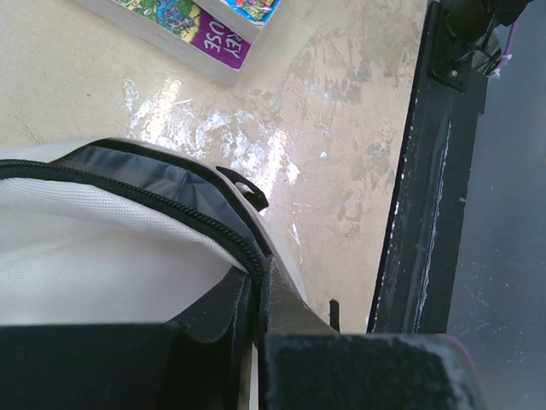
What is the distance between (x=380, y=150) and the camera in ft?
1.417

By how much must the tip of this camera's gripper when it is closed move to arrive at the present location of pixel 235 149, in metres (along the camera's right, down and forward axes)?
(-0.038, -0.087, 0.213)

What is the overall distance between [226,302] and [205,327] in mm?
18

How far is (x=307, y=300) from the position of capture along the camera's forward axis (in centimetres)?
36.9

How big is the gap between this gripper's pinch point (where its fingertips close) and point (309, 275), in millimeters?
235

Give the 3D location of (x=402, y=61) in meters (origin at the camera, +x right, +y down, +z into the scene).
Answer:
(0.175, -0.207, 0.466)

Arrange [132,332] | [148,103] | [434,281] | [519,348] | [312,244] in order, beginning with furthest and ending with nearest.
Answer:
[519,348]
[434,281]
[312,244]
[148,103]
[132,332]

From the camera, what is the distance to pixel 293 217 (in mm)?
376

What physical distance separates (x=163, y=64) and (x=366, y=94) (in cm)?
25.2

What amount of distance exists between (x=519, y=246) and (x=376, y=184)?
26.1 cm

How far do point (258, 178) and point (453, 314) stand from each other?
0.313m

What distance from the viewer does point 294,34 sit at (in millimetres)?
407

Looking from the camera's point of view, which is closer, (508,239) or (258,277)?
(258,277)

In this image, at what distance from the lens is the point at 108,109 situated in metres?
0.320

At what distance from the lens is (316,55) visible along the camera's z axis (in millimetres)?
415

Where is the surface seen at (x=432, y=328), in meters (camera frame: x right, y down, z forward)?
(0.195, 0.153, 0.418)

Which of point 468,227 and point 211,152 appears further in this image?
point 468,227

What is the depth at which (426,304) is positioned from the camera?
16.50 inches

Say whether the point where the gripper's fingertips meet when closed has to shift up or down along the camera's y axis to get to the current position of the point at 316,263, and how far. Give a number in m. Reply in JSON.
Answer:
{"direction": "down", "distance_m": 0.039}

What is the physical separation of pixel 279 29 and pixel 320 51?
58 mm

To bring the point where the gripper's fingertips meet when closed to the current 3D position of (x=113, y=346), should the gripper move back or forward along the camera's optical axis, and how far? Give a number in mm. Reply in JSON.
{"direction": "back", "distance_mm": 115}

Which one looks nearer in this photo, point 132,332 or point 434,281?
point 132,332

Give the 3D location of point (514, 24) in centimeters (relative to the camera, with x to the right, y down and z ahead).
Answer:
(40.0, -31.0, 55.7)

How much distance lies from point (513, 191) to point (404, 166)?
202 millimetres

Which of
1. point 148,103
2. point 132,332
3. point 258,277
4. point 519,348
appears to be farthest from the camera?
point 519,348

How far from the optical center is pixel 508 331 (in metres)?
0.464

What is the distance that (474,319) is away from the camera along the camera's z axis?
17.53 inches
